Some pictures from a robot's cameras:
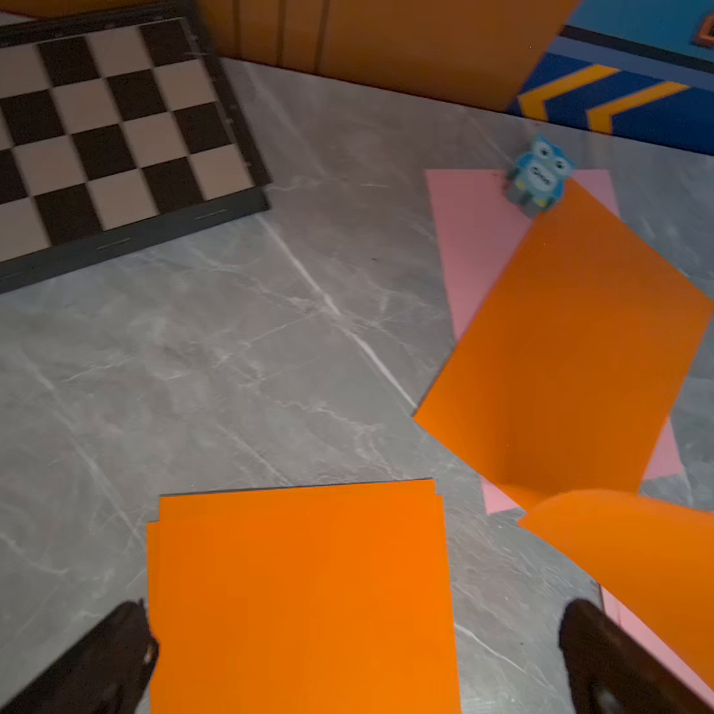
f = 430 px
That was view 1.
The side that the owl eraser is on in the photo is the right.
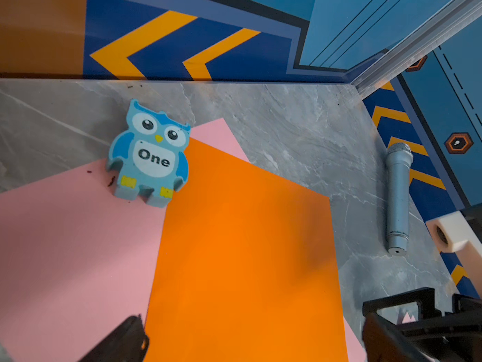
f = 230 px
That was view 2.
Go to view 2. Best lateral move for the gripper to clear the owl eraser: right.
